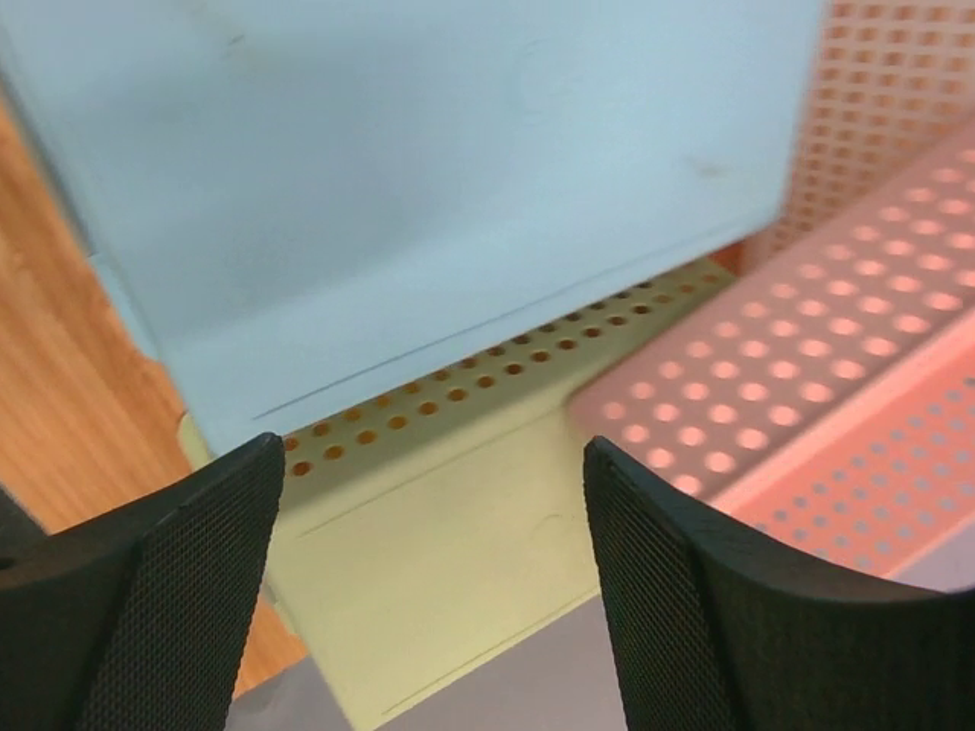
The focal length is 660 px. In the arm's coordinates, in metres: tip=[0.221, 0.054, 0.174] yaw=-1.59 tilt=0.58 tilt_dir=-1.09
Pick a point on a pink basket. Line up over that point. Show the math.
Pink basket: pixel (945, 331)
Going straight down, the gripper lands at: (315, 301)
Gap right in the picture: about 0.196 m
Gap up in the picture: about -0.020 m
Picture right, in the arm's axes = (cos(yaw), sin(yaw)) = (cos(-1.59), sin(-1.59)) = (-0.019, -1.000)
Picture up, in the arm's axes = (-sin(yaw), cos(yaw)) = (1.000, -0.019)
Move = gap right * picture right + gap up * picture up = 0.196 * (-0.019, -1.000) + (-0.020) * (1.000, -0.019) = (-0.024, -0.196) m
New position = tip + move = (0.221, 0.054) + (-0.024, -0.196) = (0.197, -0.142) m
Length of the move = sqrt((-0.024)^2 + (-0.196)^2) = 0.197 m
Lined up already (within 0.02 m)? 0.197 >= 0.02, so no
